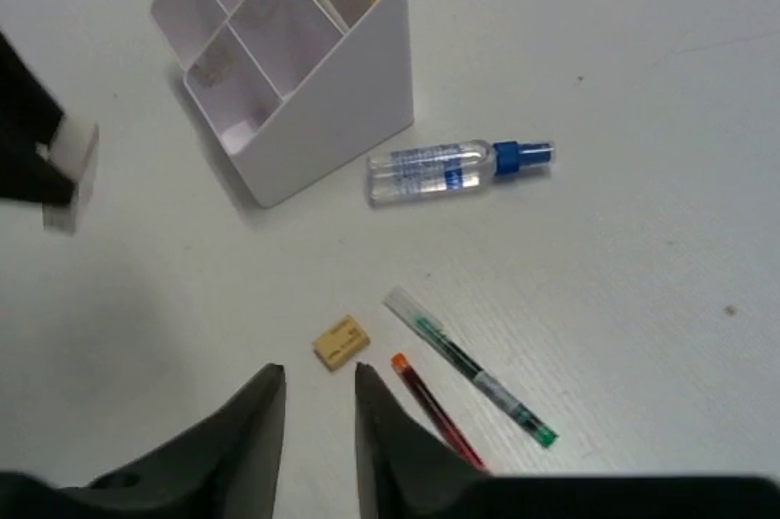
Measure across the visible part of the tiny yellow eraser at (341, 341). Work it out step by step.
Real size ≈ 3.3 cm
Endpoints: (321, 358), (360, 327)
Apparent size = √((360 - 321)² + (358 - 327)²) = 50 px
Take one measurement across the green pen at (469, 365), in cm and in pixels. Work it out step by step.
Real size ≈ 14.2 cm
Endpoints: (389, 292), (552, 441)
Apparent size = √((552 - 389)² + (441 - 292)²) = 221 px
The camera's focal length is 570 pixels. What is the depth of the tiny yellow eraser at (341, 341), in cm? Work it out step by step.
Distance = focal length · real size / apparent size = 570 · 3.3 / 50 = 37.6 cm
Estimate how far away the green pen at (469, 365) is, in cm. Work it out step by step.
Distance = focal length · real size / apparent size = 570 · 14.2 / 221 = 36.6 cm
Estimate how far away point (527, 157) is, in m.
0.396
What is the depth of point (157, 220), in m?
0.464
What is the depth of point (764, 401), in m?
0.325
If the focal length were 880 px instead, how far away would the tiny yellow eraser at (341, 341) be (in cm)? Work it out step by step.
Distance = focal length · real size / apparent size = 880 · 3.3 / 50 = 58.1 cm
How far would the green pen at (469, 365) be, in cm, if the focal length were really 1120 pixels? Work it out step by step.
Distance = focal length · real size / apparent size = 1120 · 14.2 / 221 = 72.0 cm
